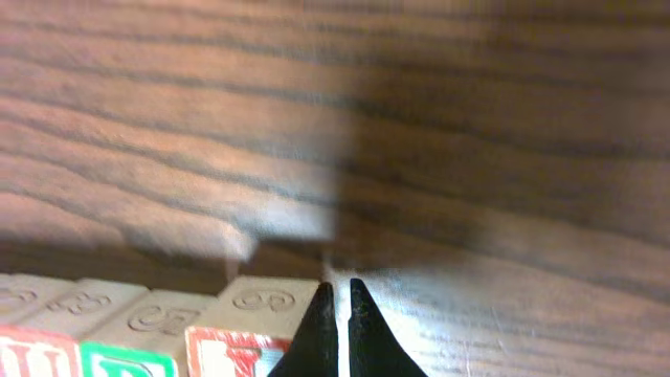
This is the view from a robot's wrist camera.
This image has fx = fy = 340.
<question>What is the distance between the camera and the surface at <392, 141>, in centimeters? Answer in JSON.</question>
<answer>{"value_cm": 9.8}</answer>
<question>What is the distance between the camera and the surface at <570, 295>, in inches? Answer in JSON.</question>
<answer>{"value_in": 3.8}</answer>
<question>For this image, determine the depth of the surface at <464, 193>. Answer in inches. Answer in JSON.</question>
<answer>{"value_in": 3.8}</answer>
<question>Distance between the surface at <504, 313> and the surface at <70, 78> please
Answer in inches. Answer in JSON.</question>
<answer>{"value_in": 6.2}</answer>
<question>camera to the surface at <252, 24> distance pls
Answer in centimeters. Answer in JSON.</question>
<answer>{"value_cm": 9.9}</answer>
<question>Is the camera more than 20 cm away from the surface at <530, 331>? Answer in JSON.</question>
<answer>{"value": false}</answer>
